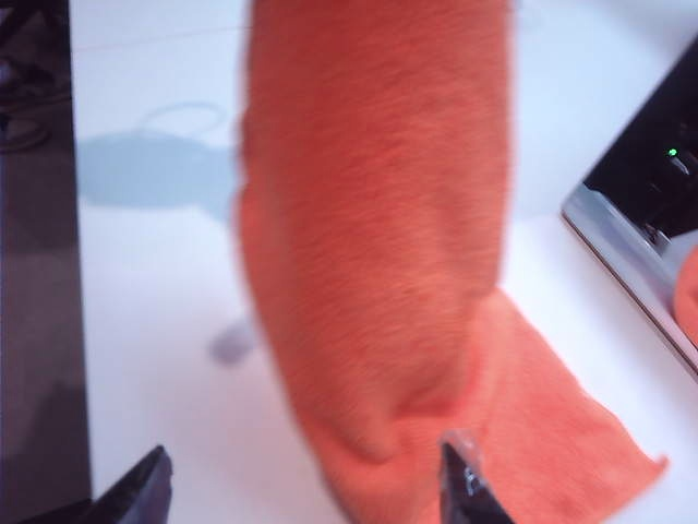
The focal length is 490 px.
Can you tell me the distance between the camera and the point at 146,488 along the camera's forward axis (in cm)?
8.0

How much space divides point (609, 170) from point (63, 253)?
4.099 feet

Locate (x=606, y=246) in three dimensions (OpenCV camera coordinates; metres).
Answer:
(0.169, -0.009, 0.334)

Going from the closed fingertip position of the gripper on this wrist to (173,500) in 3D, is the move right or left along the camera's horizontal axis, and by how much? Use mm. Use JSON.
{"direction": "left", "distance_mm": 78}

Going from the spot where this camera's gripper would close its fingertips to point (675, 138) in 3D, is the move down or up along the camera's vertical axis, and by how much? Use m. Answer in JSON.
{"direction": "up", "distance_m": 0.109}

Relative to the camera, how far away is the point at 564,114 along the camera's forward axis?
44.2 cm

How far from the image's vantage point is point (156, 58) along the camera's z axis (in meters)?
0.478

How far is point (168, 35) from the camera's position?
0.505 metres

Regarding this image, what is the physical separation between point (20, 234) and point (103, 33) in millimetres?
965

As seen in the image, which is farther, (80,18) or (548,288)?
(80,18)

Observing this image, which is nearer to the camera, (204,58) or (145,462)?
(145,462)

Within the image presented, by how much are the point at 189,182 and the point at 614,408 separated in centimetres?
31.8

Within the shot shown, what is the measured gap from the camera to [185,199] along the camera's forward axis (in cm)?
36.4

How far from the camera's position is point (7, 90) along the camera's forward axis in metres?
1.494

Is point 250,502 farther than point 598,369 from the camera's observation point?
No

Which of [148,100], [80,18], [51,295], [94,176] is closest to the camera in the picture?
[94,176]

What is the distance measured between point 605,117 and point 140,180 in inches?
15.52

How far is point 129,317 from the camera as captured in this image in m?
0.301

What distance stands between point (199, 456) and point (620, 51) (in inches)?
21.17

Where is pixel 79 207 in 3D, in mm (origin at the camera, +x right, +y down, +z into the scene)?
(-197, -37, 356)

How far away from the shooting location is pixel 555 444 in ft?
0.831

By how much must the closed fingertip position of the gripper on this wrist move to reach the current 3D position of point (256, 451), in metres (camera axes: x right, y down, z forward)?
(-0.041, 0.060, 0.158)

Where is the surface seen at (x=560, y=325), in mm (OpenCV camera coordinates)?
(126, 40, 305)

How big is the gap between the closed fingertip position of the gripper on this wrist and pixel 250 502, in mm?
169

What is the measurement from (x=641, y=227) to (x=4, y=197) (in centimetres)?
151.4

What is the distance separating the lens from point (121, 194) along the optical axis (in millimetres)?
364

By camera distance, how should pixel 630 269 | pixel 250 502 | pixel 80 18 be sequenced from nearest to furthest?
pixel 250 502 → pixel 630 269 → pixel 80 18
